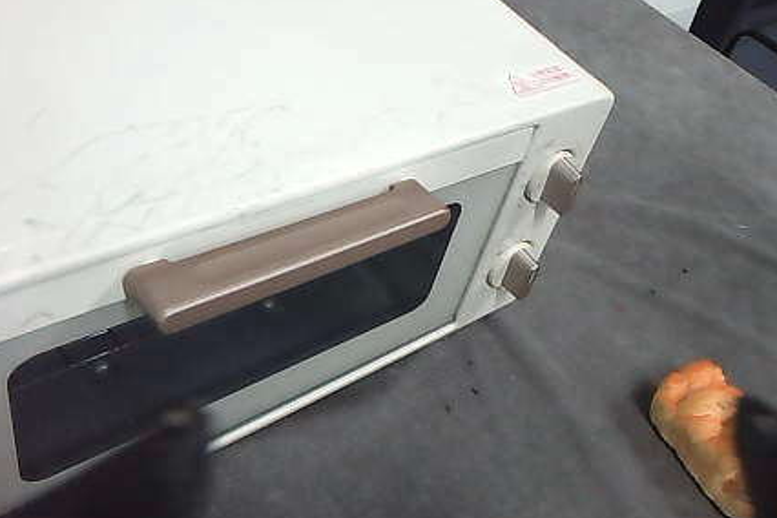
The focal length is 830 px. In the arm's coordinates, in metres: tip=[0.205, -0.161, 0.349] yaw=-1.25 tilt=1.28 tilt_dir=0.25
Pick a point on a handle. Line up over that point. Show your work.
Handle: pixel (290, 258)
Spot straight below the gripper: below the image
Gap right in the image ≈ -0.045 m
Gap up in the image ≈ 0.166 m
Image right, in the arm's axes = (cos(yaw), sin(yaw)) = (cos(-1.25), sin(-1.25)) = (0.315, -0.949)
Image up, in the arm's axes = (-sin(yaw), cos(yaw)) = (0.949, 0.315)
Move = gap right × image right + gap up × image up = -0.045 × (0.315, -0.949) + 0.166 × (0.949, 0.315) = (0.143, 0.095) m
Goal = tip + move = (0.205, -0.161) + (0.143, 0.095) = (0.348, -0.066) m
Length of the move = √(0.143² + 0.095²) = 0.172 m
Lined up before the move (within 0.02 m)? 0.172 ≥ 0.02, so no
